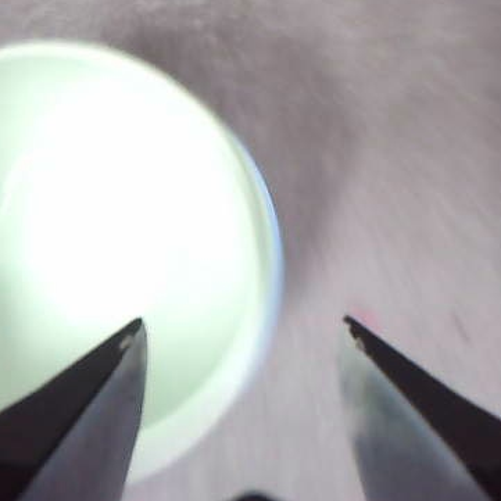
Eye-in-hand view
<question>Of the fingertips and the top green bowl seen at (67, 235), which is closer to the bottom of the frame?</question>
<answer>The fingertips are nearer the bottom of the frame than the top green bowl seen at (67, 235).</answer>
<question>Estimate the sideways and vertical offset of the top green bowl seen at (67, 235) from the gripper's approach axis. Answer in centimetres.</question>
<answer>The in-plane displacement from the gripper axis to the top green bowl seen at (67, 235) amounts to 7.5 centimetres to the left and 3.2 centimetres down.</answer>
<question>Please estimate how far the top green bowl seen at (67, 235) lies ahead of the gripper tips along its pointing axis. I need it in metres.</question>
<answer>The along-axis distance from the fingertips to the top green bowl seen at (67, 235) works out to 0.129 metres.</answer>
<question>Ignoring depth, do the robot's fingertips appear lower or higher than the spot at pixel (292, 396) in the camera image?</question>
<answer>In the camera image, the robot's fingertips appear higher than the spot at pixel (292, 396).</answer>
